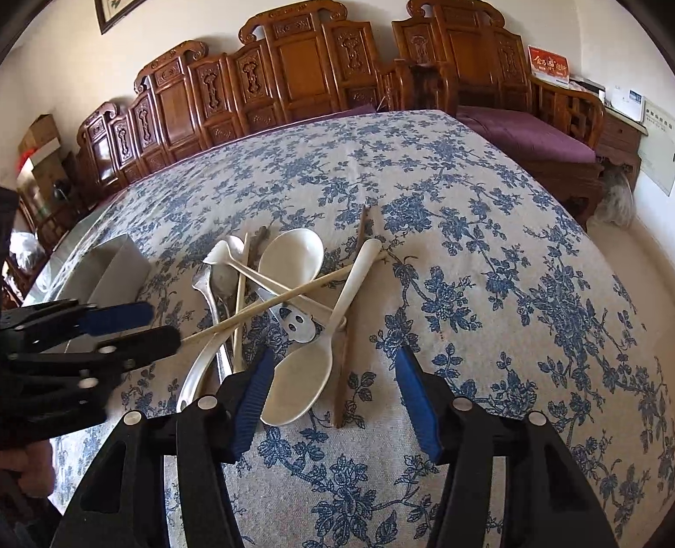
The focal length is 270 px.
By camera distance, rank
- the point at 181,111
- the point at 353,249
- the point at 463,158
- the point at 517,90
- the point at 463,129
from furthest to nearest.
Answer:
the point at 181,111, the point at 517,90, the point at 463,129, the point at 463,158, the point at 353,249

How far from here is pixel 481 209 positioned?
242 millimetres

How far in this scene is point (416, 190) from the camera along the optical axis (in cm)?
28.2

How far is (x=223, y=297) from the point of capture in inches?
8.35

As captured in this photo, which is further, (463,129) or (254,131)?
(254,131)

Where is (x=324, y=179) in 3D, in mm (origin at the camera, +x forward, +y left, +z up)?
(337, 16, 124)

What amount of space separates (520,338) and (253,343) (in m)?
0.186

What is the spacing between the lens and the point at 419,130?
0.437 m

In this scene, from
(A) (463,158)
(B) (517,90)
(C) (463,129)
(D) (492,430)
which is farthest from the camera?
(B) (517,90)

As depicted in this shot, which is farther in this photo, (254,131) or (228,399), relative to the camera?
(254,131)

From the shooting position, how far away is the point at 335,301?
7.66 inches

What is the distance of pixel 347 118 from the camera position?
1.869ft

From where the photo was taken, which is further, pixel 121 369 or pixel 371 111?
pixel 371 111

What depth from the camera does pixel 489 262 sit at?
0.193 m

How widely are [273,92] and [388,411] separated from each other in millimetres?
1346

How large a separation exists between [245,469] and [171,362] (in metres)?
0.110

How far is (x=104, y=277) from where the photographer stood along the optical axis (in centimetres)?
19.9

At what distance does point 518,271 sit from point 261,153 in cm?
49.0

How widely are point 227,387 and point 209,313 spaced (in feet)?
0.481

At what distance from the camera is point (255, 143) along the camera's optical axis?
0.553 m

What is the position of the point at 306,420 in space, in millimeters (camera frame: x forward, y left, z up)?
(137, 18, -84)

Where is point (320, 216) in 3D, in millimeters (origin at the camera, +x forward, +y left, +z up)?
(277, 17, 61)

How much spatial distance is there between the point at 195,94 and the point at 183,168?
85.1 centimetres
